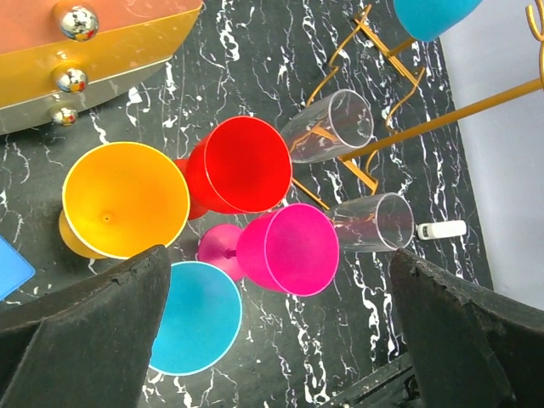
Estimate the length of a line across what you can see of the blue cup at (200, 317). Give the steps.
Actual size: about 7.9 cm
Endpoints: (187, 374), (213, 266)
Size in pixels = sqrt((213 - 187)^2 + (374 - 266)^2) = 111 px
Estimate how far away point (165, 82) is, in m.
0.449
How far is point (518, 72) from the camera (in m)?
0.741
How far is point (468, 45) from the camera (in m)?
0.810
